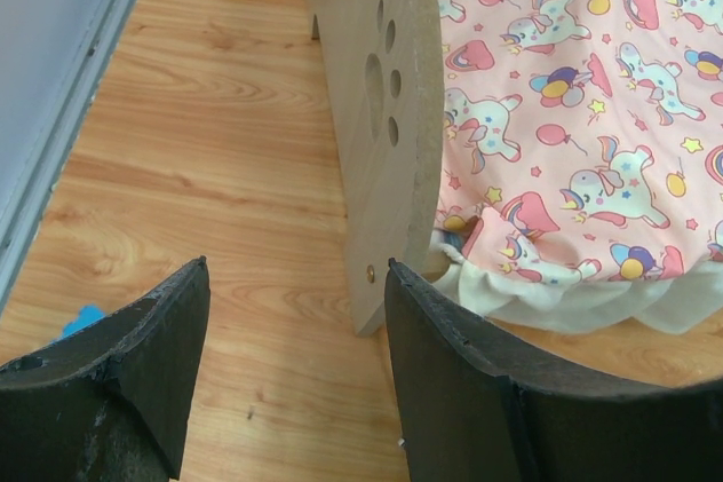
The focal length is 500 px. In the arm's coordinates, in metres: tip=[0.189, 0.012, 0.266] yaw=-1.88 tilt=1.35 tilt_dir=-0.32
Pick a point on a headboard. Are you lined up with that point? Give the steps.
Headboard: at (384, 128)
Going straight down, the gripper lands at: (288, 385)
Error right in the picture ≈ 0.048 m
Error up in the picture ≈ 0.107 m
Picture right, in the arm's axes = (cos(yaw), sin(yaw)) = (cos(-1.88), sin(-1.88)) = (-0.304, -0.953)
Picture up, in the arm's axes = (-sin(yaw), cos(yaw)) = (0.953, -0.304)
Move = error right × picture right + error up × picture up = 0.048 × (-0.304, -0.953) + 0.107 × (0.953, -0.304) = (0.087, -0.078) m
New position = tip + move = (0.189, 0.012) + (0.087, -0.078) = (0.276, -0.066) m
Length of the move = √(0.087² + (-0.078)²) = 0.117 m
Lined up (within 0.02 m)? 0.117 ≥ 0.02, so no
